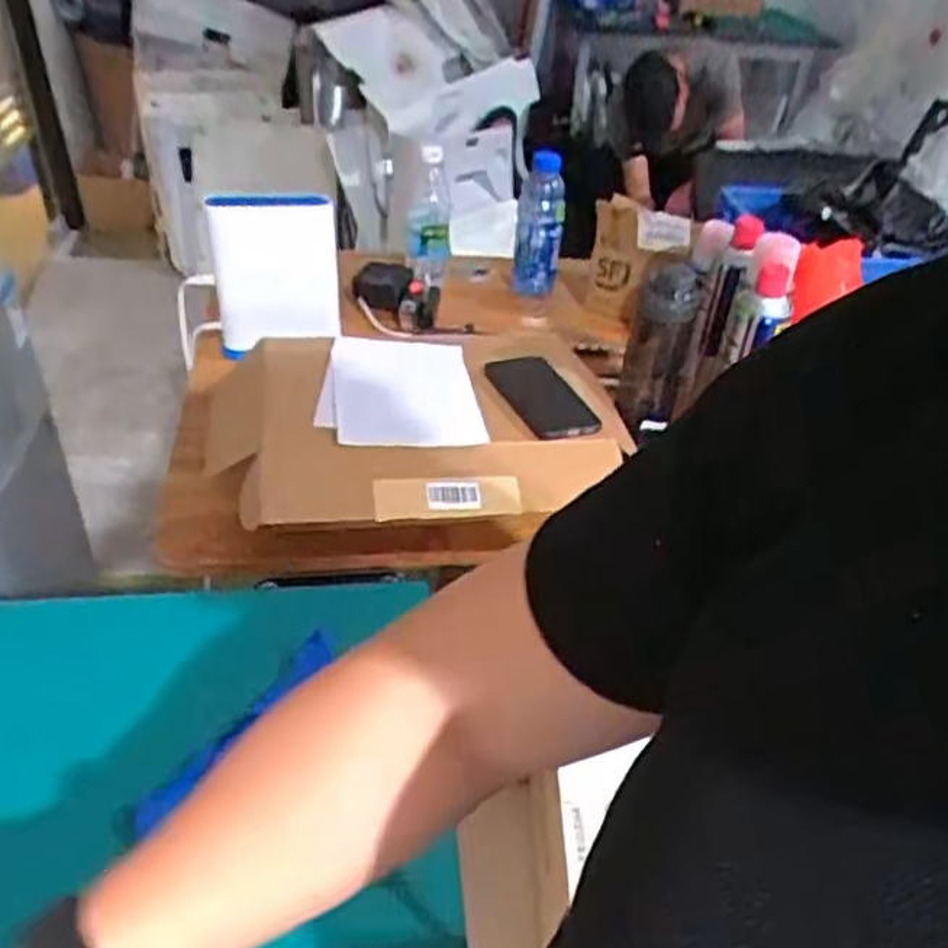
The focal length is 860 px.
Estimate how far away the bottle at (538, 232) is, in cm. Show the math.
Endpoints: (545, 150), (534, 298)
Real size ≈ 22.0 cm
Size in pixels = √((545 - 534)² + (298 - 150)²) = 148 px
Depth = focal length × real size / size in pixels = 860 × 22.0 / 148 = 127.8 cm
